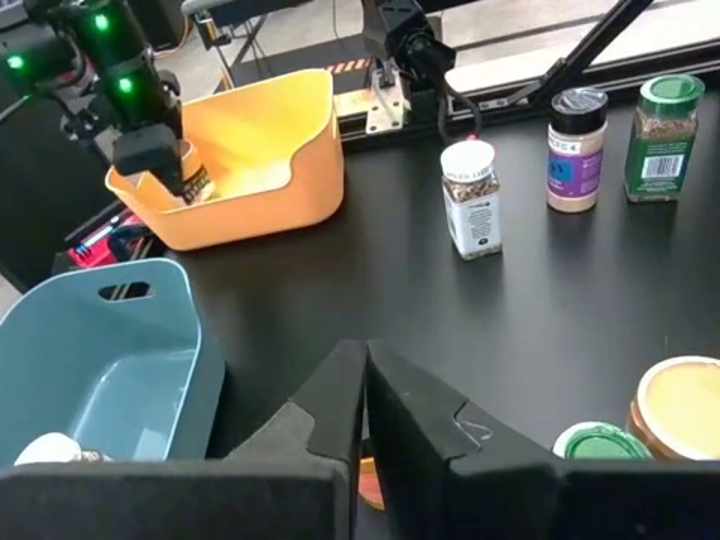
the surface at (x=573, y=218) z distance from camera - 0.501 metres
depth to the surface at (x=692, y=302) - 0.407 metres
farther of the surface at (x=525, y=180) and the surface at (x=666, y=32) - the surface at (x=666, y=32)
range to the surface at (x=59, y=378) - 0.445 metres
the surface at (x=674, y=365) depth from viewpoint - 0.259 metres
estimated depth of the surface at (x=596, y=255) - 0.462 metres
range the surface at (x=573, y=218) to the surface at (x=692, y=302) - 0.132 metres
